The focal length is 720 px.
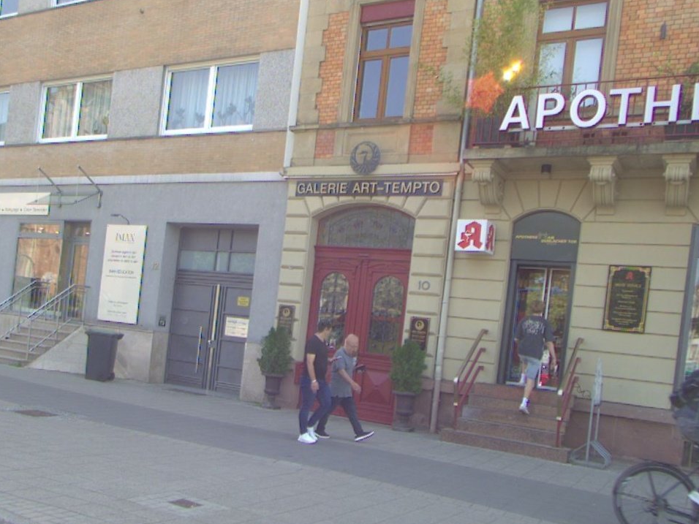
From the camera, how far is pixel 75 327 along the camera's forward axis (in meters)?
16.4

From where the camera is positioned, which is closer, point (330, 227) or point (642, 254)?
point (642, 254)

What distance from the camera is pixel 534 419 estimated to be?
445 inches

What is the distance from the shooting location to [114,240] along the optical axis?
16.8 m

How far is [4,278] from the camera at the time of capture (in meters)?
18.4

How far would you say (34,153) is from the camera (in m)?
18.5

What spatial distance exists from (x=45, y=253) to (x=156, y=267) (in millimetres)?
11489

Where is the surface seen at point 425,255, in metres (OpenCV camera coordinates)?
(1.33, -0.09, 13.28)

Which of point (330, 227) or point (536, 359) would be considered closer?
point (536, 359)

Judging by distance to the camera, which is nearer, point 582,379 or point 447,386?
point 582,379

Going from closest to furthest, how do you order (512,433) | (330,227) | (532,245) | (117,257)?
(512,433) < (532,245) < (330,227) < (117,257)

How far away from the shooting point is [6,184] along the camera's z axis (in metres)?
18.8

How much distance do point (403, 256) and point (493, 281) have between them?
1.81m

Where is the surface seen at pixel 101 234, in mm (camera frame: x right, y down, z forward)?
(-6006, -671, 17105)

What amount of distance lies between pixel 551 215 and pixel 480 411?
3427mm

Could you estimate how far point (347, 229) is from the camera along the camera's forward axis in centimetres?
1440

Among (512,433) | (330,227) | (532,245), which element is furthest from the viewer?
(330,227)

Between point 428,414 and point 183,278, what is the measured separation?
6.78 metres

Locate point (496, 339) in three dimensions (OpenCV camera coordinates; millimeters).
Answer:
(2478, 1291, 12634)

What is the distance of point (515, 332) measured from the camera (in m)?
11.7

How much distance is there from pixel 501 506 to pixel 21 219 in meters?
15.6

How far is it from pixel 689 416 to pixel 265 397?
915cm

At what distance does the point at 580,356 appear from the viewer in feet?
39.4
